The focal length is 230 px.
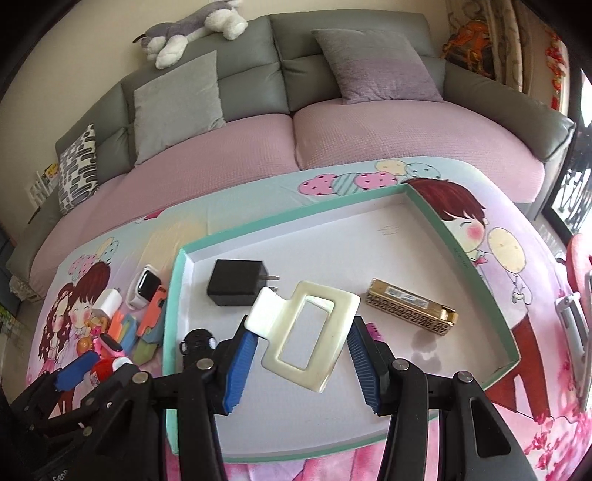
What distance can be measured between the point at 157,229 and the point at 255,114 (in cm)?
66.7

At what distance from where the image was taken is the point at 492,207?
0.229 meters

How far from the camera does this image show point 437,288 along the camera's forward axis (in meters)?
0.190

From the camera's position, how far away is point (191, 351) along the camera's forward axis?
17.5 centimetres

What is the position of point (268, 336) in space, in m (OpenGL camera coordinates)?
(-0.016, -0.037, -0.107)

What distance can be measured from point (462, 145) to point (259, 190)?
0.471m

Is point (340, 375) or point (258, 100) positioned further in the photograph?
point (258, 100)

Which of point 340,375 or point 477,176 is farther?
point 477,176

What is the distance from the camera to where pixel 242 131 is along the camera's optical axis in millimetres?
610

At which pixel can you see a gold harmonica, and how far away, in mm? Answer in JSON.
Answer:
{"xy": [411, 305], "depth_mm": 166}

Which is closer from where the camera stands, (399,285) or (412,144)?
(399,285)

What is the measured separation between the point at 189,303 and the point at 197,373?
0.190 metres

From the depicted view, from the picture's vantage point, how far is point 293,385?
16.7 cm

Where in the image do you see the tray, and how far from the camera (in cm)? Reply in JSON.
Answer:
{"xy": [177, 289], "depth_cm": 22.7}

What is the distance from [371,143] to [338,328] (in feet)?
1.424

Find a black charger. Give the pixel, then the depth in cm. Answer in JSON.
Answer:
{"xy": [236, 283], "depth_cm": 20.6}

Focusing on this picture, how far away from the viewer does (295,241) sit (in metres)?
0.260

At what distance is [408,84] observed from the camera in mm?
557

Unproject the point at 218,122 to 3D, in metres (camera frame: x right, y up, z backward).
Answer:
(-0.291, 0.497, -0.669)

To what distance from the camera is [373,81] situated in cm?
55.8
